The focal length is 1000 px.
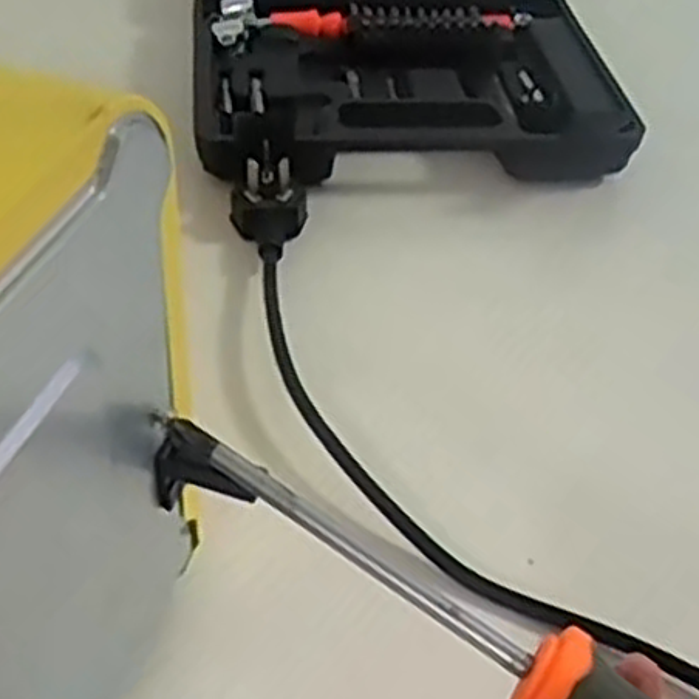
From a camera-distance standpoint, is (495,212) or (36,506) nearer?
(36,506)

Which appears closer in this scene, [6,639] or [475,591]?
[6,639]

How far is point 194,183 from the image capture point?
1.502 feet

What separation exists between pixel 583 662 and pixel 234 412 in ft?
0.595

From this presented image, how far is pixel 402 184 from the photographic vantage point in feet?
1.558

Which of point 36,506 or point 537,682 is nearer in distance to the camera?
point 537,682

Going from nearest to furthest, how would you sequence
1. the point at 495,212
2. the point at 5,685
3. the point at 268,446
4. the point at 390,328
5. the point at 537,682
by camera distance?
1. the point at 537,682
2. the point at 5,685
3. the point at 268,446
4. the point at 390,328
5. the point at 495,212

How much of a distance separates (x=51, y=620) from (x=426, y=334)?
194mm

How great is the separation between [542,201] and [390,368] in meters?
0.150

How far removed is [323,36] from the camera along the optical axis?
1.856 feet

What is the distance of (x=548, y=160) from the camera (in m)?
0.468

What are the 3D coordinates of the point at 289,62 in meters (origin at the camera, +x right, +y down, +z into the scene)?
(-0.032, -0.156, 0.538)

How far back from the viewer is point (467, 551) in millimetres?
317

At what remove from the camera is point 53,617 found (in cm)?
27.1

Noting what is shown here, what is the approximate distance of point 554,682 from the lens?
0.202m

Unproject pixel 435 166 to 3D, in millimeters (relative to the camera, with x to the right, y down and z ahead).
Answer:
(41, -88, 478)

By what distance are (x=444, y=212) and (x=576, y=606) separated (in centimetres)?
22.8

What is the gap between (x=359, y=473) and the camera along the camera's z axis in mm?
327

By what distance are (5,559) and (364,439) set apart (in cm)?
12.7

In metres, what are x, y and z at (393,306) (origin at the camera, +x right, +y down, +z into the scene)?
(0.019, -0.018, 0.423)

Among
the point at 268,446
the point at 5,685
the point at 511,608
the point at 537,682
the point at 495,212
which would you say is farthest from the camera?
the point at 495,212

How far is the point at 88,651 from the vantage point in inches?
10.73

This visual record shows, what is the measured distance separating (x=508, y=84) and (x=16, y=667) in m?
0.395
